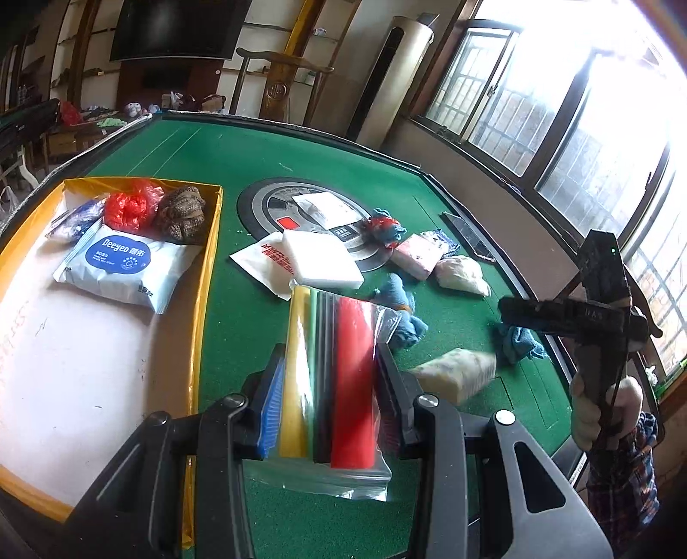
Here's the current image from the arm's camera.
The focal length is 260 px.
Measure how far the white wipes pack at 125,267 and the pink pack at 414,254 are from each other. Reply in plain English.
About 32.6 cm.
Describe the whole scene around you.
A green-topped table fills the middle of a room, with a yellow-rimmed white tray on the left and various packs and bundled cloths scattered on the right. A gloved hand holds another black gripper device at the right edge. Behind the table are a wooden chair, a dark screen, shelves and bright windows with bars outside.
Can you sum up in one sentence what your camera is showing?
A black gripper holds a clear bag of coloured strips above a green table with small packs, bundled cloths and a yellow-rimmed white tray on it.
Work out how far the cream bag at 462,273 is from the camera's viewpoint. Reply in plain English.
Close to 33.7 cm.
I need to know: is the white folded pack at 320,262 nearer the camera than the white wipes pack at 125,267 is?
no
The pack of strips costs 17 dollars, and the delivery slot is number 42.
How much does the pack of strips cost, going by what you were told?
The pack of strips costs 17 dollars.
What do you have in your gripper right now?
I'm holding a clear plastic bag with yellow, black, green and red strips inside.
